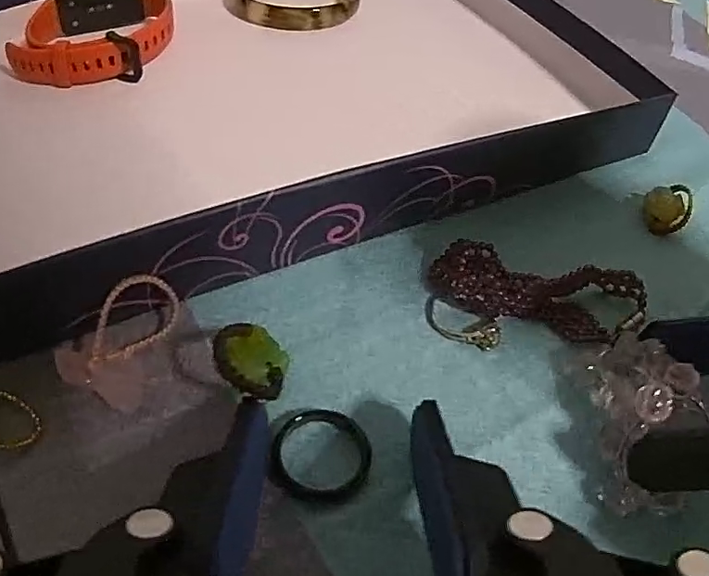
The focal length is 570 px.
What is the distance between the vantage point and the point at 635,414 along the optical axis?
0.417 feet

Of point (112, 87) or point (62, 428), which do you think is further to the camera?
point (112, 87)

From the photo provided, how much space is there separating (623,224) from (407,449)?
12.0 centimetres

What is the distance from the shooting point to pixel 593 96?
23.3cm

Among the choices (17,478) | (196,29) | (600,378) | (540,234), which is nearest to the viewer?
(17,478)

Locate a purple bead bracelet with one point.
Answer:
[528,293]

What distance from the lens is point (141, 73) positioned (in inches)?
7.90

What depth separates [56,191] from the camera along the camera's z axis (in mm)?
163

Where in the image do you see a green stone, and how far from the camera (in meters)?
[252, 359], 0.133 meters

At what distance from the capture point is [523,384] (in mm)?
145

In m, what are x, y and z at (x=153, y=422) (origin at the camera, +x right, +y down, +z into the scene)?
(-0.047, 0.032, 0.126)

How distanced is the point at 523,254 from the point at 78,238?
5.33 inches

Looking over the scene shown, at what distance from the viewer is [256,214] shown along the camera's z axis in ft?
0.437

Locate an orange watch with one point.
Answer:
(93,38)

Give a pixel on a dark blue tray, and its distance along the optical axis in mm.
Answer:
(556,149), 180 mm

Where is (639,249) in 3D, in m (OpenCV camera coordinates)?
(0.100, -0.013, 0.182)

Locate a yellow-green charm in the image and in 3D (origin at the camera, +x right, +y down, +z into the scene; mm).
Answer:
(664,208), at (114, -29, 186)

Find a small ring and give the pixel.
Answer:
(474,333)

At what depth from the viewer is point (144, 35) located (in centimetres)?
19.7

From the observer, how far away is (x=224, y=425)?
0.422ft

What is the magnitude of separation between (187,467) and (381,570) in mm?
49

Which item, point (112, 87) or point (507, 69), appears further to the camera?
point (507, 69)

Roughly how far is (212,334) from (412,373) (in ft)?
0.171
